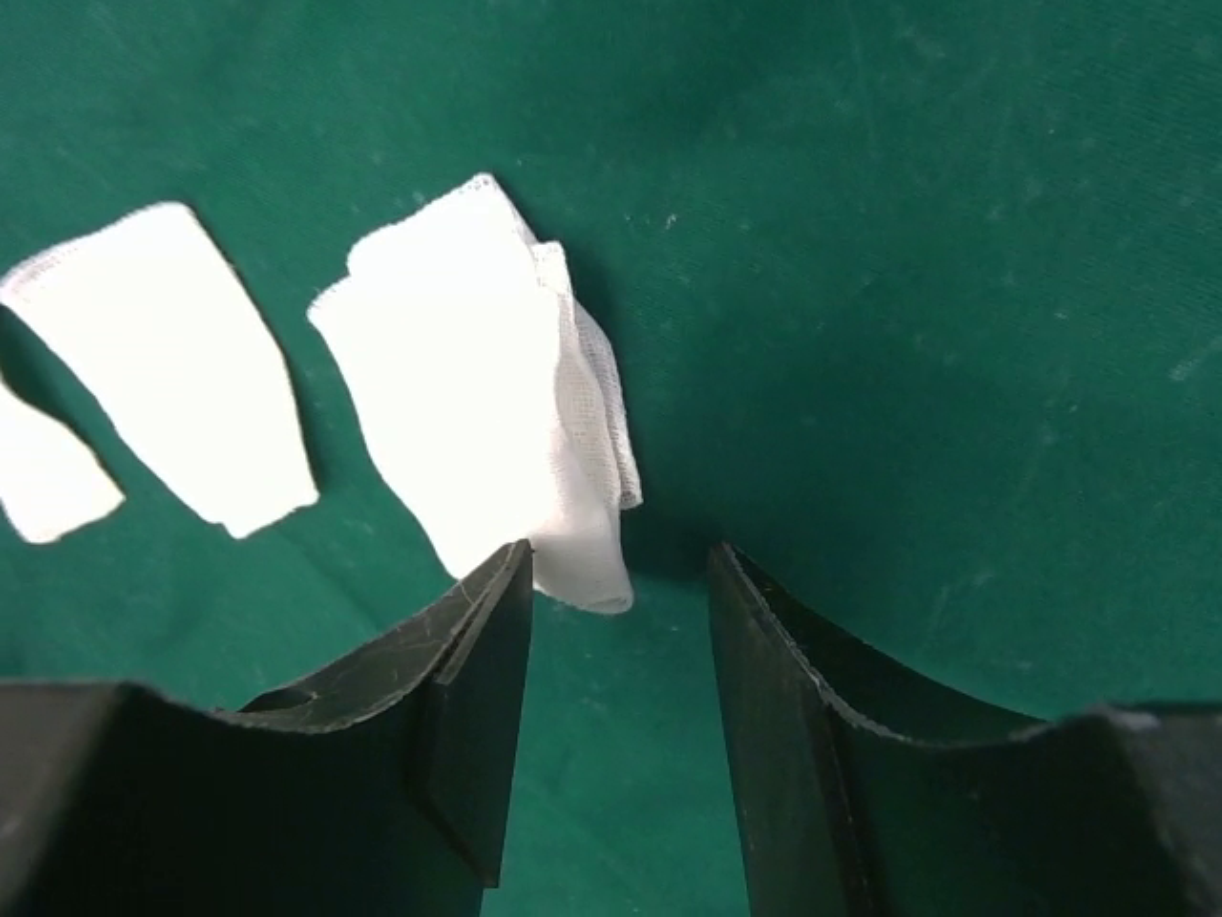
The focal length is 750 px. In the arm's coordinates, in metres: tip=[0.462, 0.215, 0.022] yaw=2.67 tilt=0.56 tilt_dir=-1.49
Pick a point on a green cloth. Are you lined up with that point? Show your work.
Green cloth: at (892, 247)
Spot straight below the gripper: (619, 560)
Error right in the picture ≈ 0.045 m
Error up in the picture ≈ 0.062 m
Picture right, in the arm's axes = (cos(yaw), sin(yaw)) = (cos(2.67), sin(2.67)) = (-0.891, 0.454)
Picture up, in the arm's axes = (-sin(yaw), cos(yaw)) = (-0.454, -0.891)
Move = error right × picture right + error up × picture up = 0.045 × (-0.891, 0.454) + 0.062 × (-0.454, -0.891) = (-0.068, -0.035) m
Goal = tip + move = (0.462, 0.215) + (-0.068, -0.035) = (0.394, 0.180) m
Distance to move = √((-0.068)² + (-0.035)²) = 0.076 m
Lined up (within 0.02 m)? 0.076 ≥ 0.02, so no
